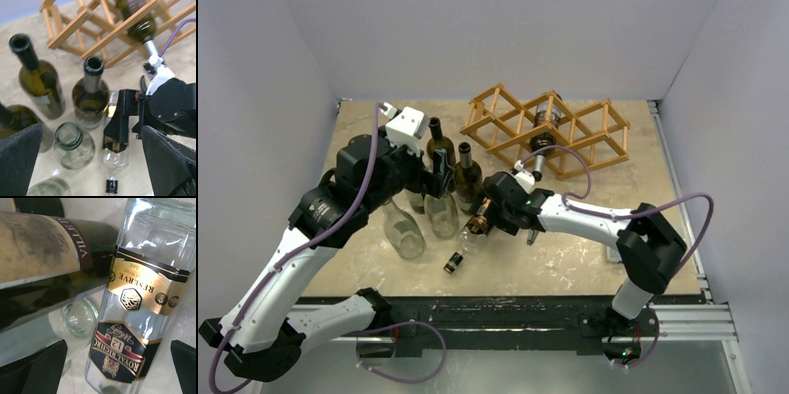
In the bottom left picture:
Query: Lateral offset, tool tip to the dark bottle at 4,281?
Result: Left by 5.5 centimetres
